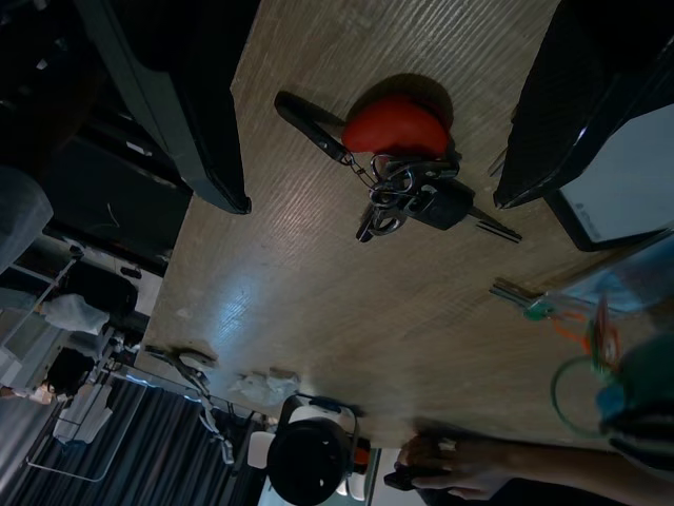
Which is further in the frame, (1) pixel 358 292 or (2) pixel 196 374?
(2) pixel 196 374

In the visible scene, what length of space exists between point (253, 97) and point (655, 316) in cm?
31.2

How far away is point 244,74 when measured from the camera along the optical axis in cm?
20.1

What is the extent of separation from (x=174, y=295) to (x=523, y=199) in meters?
0.485

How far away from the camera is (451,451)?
76.0 centimetres

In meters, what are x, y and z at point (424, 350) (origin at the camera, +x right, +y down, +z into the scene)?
(0.094, 0.103, 0.479)

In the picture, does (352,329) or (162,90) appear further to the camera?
(352,329)

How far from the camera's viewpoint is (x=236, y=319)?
537mm

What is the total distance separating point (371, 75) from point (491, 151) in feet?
0.229

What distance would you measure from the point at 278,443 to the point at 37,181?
2.393 ft

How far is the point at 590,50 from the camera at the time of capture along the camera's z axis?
7.0cm

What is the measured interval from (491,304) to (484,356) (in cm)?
12.7

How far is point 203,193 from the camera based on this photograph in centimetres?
9.3

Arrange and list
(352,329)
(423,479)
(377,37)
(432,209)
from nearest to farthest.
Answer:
(377,37) < (432,209) < (352,329) < (423,479)

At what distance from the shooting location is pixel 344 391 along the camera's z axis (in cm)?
73.7

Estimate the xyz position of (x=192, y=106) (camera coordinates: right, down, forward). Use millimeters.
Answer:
(-24, -24, 68)

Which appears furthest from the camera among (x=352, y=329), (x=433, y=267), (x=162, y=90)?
(x=352, y=329)

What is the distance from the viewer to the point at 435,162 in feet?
0.697

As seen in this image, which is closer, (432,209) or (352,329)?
(432,209)

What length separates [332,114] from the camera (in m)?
0.211

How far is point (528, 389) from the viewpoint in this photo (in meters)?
0.511

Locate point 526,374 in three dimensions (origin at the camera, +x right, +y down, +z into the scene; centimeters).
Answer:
(20.4, 12.8, 47.1)
